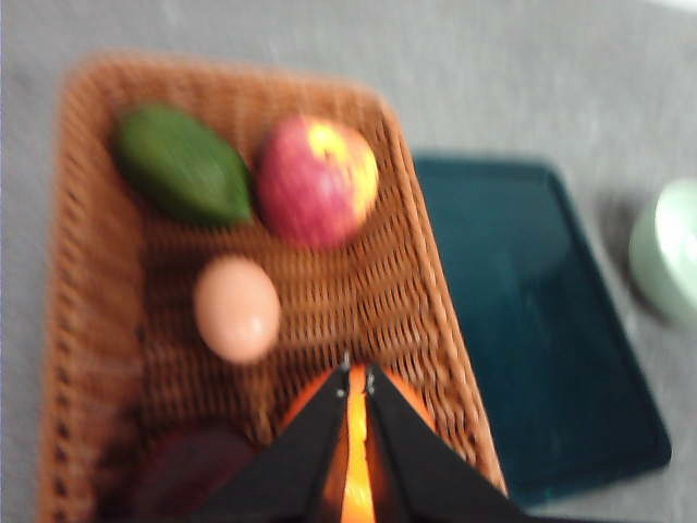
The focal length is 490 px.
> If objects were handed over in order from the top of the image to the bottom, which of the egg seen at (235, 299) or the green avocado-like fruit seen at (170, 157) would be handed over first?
the green avocado-like fruit
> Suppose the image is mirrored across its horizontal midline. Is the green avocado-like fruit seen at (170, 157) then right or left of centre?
left
